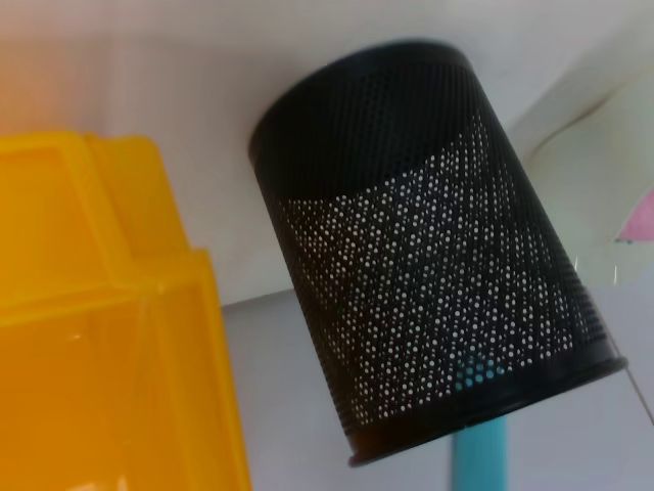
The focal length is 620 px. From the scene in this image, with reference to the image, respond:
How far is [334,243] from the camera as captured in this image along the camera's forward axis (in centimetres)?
16.9

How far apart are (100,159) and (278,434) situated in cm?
25.4

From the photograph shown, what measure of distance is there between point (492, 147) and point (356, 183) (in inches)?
1.64

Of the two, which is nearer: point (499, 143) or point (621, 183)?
point (499, 143)

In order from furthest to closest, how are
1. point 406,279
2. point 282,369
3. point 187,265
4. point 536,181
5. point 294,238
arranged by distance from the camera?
point 282,369, point 536,181, point 294,238, point 406,279, point 187,265

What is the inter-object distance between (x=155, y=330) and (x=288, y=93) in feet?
0.296

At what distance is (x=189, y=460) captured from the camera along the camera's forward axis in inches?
4.70

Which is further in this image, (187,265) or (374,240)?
(374,240)

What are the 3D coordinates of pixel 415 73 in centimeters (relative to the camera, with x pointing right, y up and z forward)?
(2.3, 4.9, 17.6)

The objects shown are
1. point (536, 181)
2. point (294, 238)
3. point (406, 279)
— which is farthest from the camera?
point (536, 181)

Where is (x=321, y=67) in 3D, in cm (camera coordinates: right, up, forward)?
(-0.4, 5.0, 17.4)

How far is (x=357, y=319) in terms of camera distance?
0.162 m

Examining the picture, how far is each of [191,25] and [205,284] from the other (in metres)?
0.066

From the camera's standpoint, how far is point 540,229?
0.170 meters

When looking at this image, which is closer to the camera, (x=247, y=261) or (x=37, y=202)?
(x=37, y=202)

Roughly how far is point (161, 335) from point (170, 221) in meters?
0.021

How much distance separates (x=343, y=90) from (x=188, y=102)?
0.140ft

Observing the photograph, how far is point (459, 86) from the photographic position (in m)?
0.182

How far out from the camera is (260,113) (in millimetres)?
184

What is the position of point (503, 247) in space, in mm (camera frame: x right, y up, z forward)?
(43, 0, 159)

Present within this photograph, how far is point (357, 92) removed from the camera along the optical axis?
0.172 meters

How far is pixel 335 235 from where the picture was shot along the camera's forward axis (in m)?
0.168

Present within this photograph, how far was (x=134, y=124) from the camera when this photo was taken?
168 millimetres
